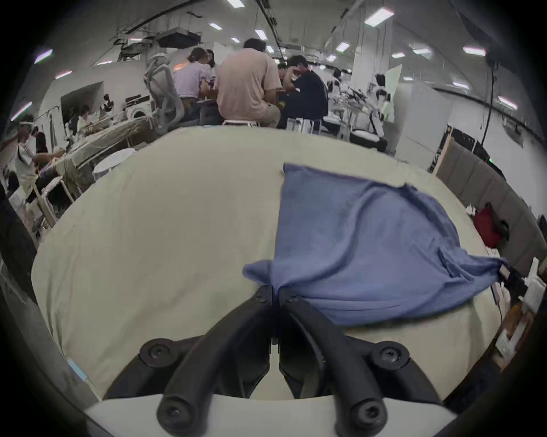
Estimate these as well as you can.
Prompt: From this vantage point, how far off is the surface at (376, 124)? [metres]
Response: About 2.228 meters.

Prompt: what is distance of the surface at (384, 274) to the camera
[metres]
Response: It's 0.207 meters away.

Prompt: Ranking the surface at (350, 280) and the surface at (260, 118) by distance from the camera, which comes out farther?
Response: The surface at (260, 118), it's more distant.

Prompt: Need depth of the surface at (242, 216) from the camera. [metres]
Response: Estimated at 0.311 meters.

